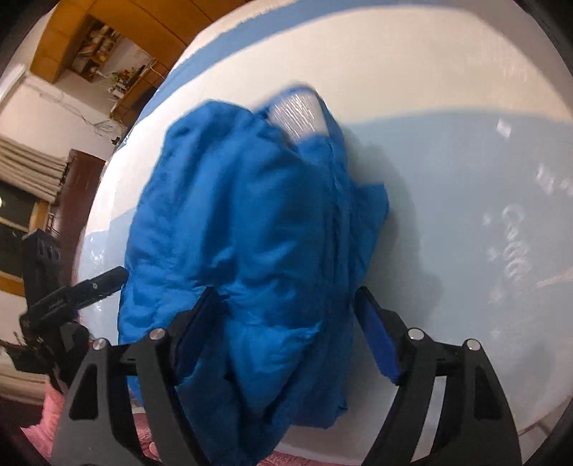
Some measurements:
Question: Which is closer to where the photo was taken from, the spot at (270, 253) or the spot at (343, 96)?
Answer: The spot at (270, 253)

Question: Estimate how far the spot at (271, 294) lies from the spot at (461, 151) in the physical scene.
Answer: 19.1 cm

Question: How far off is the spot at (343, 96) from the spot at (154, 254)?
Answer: 24.1 cm

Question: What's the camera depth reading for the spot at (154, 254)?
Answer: 11.1 cm

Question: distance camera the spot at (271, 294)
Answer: 8.9 cm

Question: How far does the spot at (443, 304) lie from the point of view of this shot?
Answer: 12.1 cm

